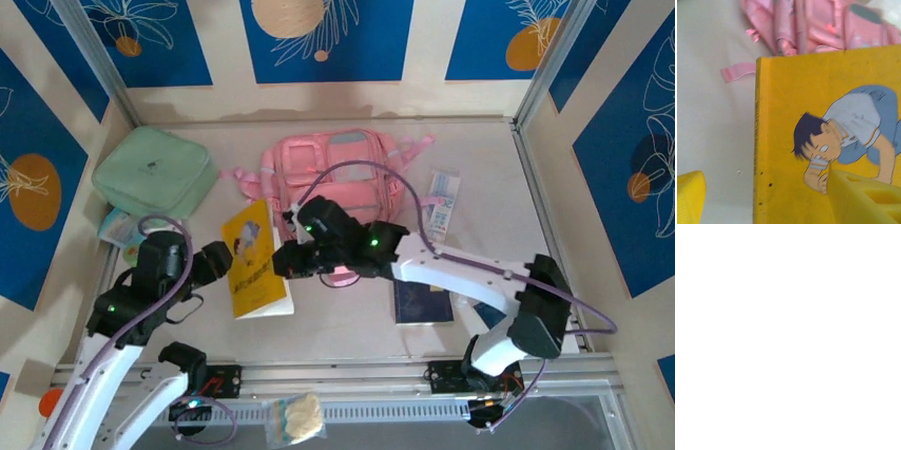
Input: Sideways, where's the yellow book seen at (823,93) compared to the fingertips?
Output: right 45 millimetres
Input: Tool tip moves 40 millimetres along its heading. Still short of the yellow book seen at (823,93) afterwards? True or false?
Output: true
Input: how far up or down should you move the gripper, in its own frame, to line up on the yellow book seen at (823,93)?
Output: up 21 millimetres
